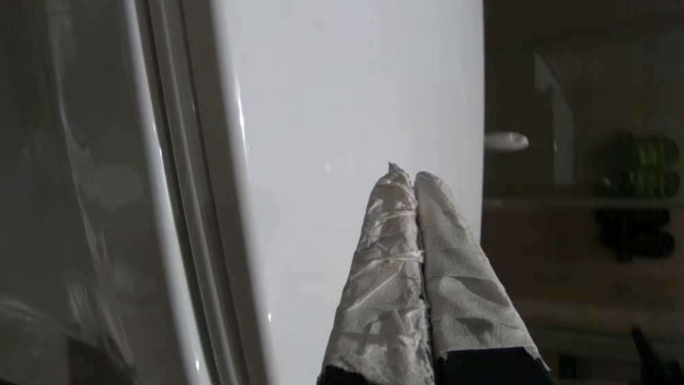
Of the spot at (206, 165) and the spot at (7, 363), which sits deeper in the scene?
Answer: the spot at (7, 363)
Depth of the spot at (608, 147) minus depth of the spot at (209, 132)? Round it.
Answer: approx. 123 cm
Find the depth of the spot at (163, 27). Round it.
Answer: approx. 18 cm
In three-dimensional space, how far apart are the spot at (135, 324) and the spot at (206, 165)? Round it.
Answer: approx. 9 cm
